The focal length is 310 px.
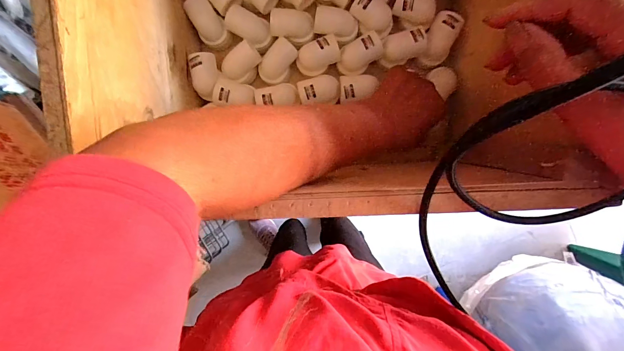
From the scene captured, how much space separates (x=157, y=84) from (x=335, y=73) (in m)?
0.23

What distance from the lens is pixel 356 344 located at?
169mm

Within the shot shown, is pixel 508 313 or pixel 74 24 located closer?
pixel 74 24

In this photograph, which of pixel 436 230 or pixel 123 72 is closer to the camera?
pixel 123 72

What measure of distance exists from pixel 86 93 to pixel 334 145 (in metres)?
0.19

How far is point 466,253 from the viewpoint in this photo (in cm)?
112.3

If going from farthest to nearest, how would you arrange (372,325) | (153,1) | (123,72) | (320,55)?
1. (320,55)
2. (153,1)
3. (123,72)
4. (372,325)

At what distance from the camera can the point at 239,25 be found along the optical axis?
1.270 ft

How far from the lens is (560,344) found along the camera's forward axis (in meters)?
0.62

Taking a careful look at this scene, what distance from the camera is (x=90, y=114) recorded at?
0.753 ft

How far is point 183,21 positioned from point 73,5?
0.18m

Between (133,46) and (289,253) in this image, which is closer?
(133,46)

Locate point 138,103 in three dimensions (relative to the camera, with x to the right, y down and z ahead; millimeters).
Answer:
(-164, -68, 291)

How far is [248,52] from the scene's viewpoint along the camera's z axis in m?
0.39

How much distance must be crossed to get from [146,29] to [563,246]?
4.259 feet

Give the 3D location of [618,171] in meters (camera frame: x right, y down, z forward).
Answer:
(0.179, -0.003, 0.179)

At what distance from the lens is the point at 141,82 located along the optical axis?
0.30 metres

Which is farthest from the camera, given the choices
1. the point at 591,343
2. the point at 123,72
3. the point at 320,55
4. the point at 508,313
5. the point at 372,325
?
the point at 508,313

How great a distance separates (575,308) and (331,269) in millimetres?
672

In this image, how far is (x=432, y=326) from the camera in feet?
0.72

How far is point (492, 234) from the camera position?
1.10 m

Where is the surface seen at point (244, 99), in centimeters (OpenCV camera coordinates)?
(-8.6, -9.7, 38.9)

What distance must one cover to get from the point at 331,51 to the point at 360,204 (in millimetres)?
237
